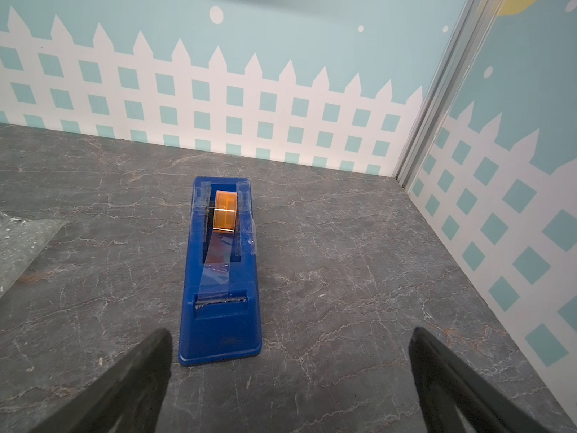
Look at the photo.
Input: How distant is pixel (428, 351) from pixel (39, 150) (inches)? Round it. Tell me briefly.
Output: Roughly 21 inches in a straight line.
Input: Camera distance of the blue boxy tape dispenser at (222, 285) (inches)? Round it. Answer in a sentence.
Output: It's 7 inches away.
Input: Determine the distance from pixel (339, 53) to the blue boxy tape dispenser at (222, 285). Use inches. Round it. Tell me briefly.
Output: approx 16 inches
